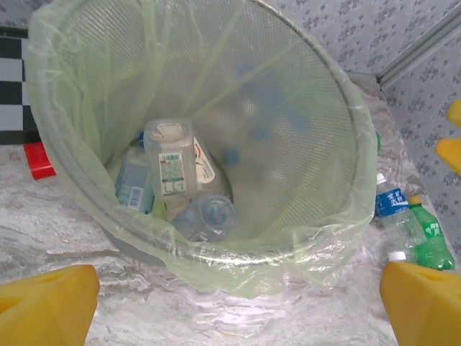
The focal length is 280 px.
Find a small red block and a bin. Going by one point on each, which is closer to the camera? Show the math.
Small red block: pixel (40, 161), depth ~ 39.2 cm
Bin: pixel (302, 145), depth ~ 32.6 cm
Compare the depths: 32.6 < 39.2
Closer: bin
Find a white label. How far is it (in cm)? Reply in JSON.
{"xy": [176, 170], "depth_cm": 33.9}
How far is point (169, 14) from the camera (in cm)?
26.8
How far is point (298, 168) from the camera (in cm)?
32.9
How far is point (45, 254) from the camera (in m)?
0.367
